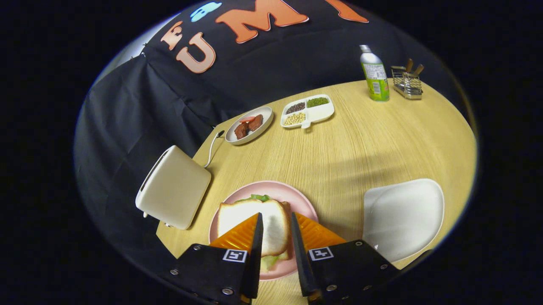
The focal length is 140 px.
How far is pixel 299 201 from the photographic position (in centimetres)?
19.7

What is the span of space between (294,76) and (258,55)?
0.215m

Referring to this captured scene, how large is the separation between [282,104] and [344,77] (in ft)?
1.076

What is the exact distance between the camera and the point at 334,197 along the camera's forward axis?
0.193 m

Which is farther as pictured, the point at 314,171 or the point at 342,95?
the point at 342,95

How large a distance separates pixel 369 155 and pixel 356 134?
6.8 cm

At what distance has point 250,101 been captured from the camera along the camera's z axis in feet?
2.577

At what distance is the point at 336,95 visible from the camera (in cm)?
40.0

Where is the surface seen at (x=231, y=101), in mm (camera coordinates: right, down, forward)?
(-294, -428, 825)

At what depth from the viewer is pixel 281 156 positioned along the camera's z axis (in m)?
0.319

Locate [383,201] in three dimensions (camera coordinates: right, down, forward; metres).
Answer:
(0.142, 0.067, 0.135)

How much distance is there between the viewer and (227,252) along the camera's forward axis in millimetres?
62

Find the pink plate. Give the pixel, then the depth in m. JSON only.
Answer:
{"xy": [303, 205], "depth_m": 0.190}

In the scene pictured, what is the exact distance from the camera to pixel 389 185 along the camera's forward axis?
0.492 feet

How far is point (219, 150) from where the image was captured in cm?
51.0

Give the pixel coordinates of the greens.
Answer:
(259, 198)

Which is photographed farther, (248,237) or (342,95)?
(342,95)

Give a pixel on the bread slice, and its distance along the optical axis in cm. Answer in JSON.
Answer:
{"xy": [240, 213], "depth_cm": 18.4}

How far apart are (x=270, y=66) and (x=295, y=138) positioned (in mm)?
494

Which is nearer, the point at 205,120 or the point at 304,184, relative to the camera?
the point at 304,184
